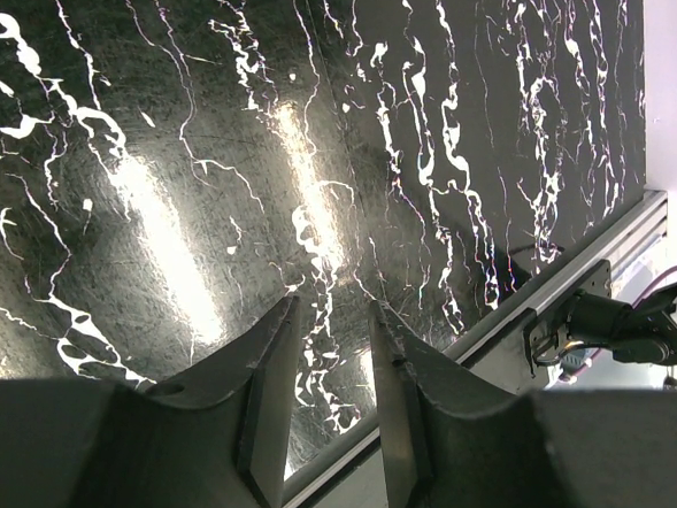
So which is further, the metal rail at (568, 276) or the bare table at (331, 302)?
The metal rail
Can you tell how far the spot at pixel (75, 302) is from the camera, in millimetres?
Approx. 253 mm
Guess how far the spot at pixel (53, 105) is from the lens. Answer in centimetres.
Approx. 23.2 cm
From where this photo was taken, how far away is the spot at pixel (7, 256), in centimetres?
Approx. 23.1 cm
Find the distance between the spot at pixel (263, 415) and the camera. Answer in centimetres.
Approx. 7.4 cm
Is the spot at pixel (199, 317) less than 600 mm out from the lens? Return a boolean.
True
